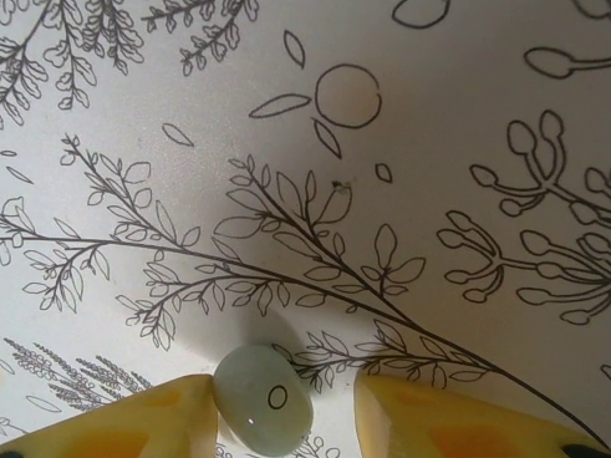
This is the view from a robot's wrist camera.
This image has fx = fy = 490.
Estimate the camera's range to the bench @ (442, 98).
6.1 centimeters.
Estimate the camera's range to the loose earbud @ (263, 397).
8.9 centimeters.
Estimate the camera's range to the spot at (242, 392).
8.9 centimeters.
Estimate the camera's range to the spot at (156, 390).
8.3 centimeters.
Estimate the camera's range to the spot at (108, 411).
7.5 centimeters.
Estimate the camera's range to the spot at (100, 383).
11.9 centimeters.
